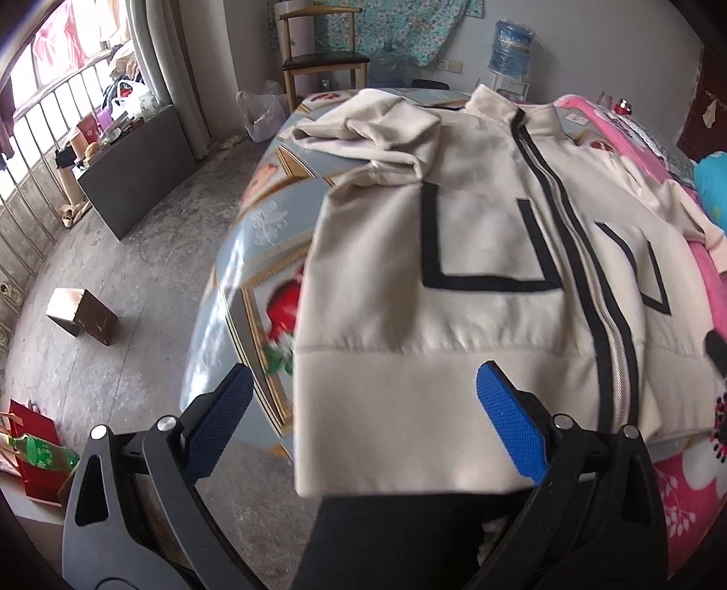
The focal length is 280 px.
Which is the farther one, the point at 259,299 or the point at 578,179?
the point at 578,179

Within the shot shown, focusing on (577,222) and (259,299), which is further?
(577,222)

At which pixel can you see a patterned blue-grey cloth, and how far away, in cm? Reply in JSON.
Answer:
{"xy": [258, 253], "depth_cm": 22.6}

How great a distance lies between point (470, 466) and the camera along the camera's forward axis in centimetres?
12.7

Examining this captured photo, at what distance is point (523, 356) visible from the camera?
148 millimetres

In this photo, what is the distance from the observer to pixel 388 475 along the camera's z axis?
0.13 m

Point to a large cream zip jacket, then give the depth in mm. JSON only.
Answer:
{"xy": [472, 253], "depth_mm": 211}

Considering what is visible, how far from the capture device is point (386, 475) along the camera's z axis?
0.433ft

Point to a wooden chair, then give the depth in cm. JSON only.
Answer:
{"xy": [317, 59], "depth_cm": 98.4}

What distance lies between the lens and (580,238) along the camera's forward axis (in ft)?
0.74

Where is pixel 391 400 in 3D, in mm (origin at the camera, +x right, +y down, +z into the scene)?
(15, 63, 150)

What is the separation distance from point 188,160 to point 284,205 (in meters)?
1.27

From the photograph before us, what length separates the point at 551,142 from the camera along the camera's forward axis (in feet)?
1.14

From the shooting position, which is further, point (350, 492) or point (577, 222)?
point (577, 222)

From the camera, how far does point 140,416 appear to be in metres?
0.54

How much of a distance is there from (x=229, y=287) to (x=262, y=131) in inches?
53.77

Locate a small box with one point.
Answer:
[82, 313]

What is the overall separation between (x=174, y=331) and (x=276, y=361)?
73.5 cm

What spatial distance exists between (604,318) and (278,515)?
696 mm

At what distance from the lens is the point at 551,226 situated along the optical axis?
0.23 m

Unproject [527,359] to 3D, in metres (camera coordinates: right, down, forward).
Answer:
(0.099, 0.043, 0.146)
